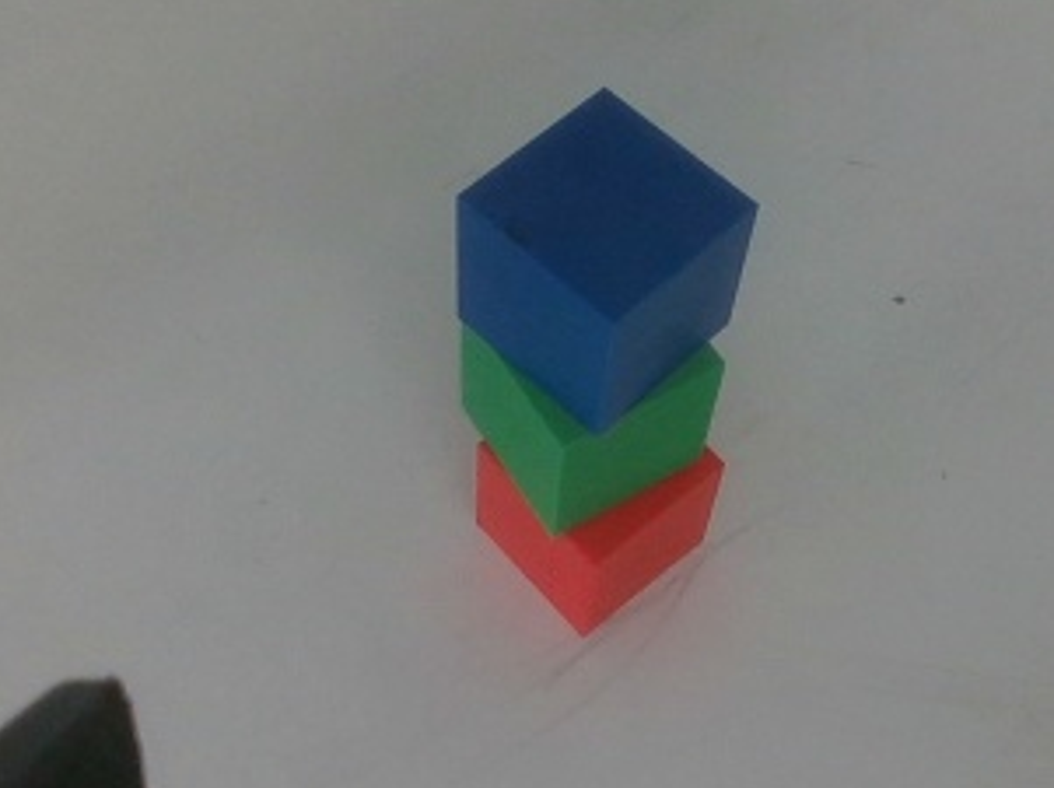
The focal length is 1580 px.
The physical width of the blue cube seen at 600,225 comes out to 2.5 inches.
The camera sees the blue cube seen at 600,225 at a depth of 13.9 inches.
